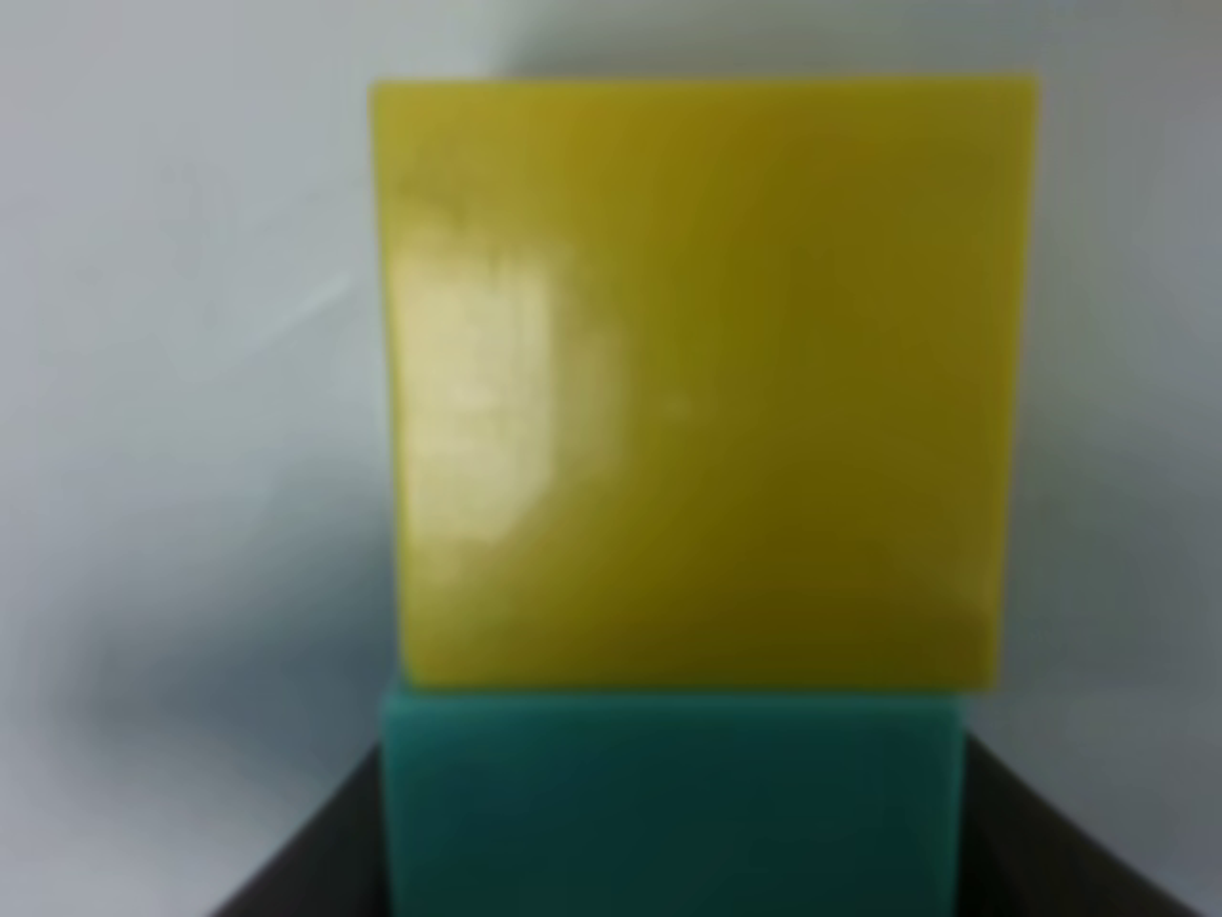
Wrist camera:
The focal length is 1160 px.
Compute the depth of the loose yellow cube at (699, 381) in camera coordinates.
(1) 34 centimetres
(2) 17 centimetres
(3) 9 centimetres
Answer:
3
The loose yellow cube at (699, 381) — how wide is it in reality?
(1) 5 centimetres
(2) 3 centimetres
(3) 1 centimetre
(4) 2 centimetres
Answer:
1
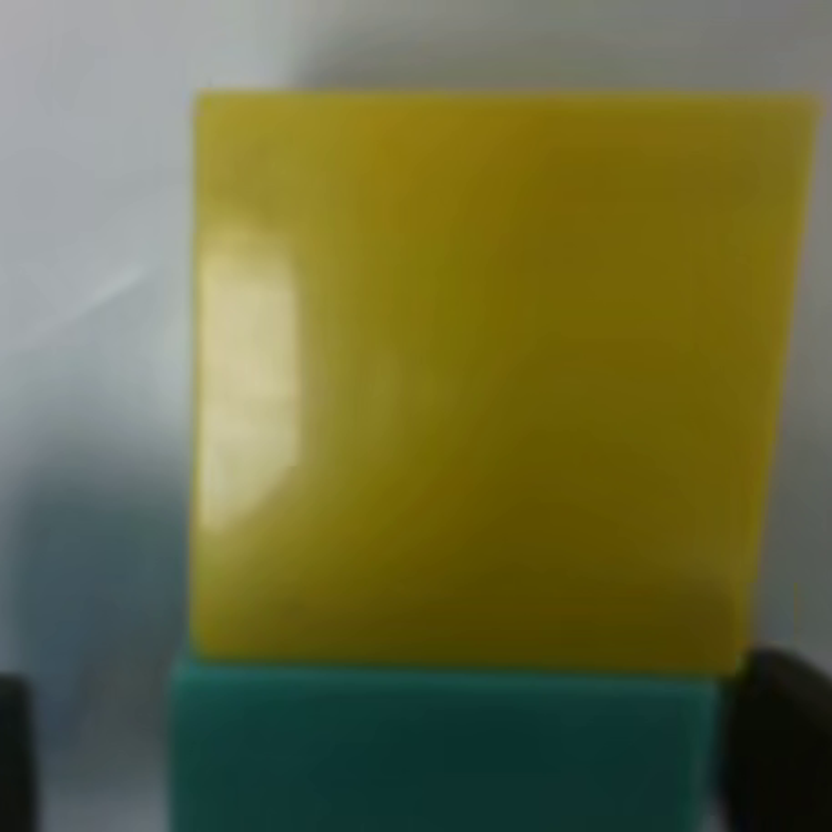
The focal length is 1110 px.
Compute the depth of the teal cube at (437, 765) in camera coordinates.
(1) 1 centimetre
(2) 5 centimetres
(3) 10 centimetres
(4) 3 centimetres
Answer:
3
